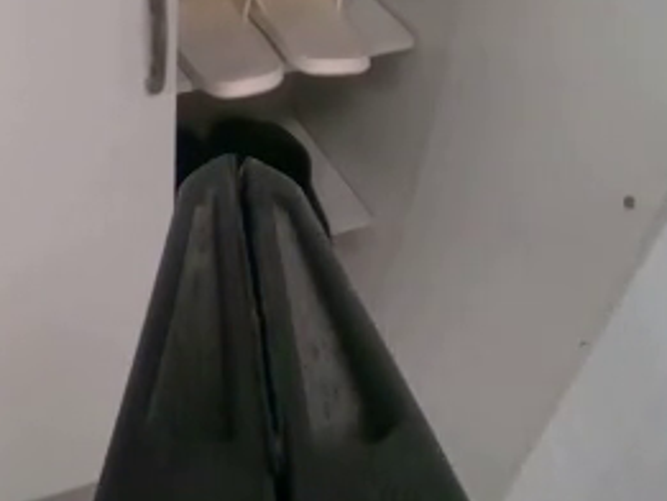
the spot at pixel (x=594, y=486) distance to camera: 115.1 centimetres
more remote of the spot at pixel (x=596, y=387) and the spot at pixel (x=476, y=443): the spot at pixel (x=596, y=387)
true distance the spot at pixel (x=287, y=16) to the spot at pixel (x=594, y=486): 75.6 centimetres
the spot at pixel (x=330, y=19) range from camera: 71.6 centimetres
the spot at pixel (x=287, y=16) z-depth: 70.3 centimetres
